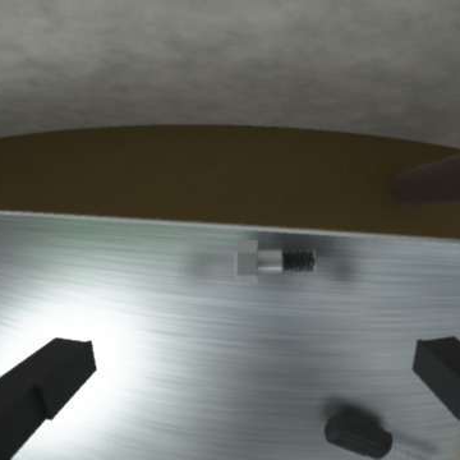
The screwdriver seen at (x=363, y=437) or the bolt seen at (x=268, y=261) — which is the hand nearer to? The bolt
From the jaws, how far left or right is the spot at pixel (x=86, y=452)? Left 134 millimetres
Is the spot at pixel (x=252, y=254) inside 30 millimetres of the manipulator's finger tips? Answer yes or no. No
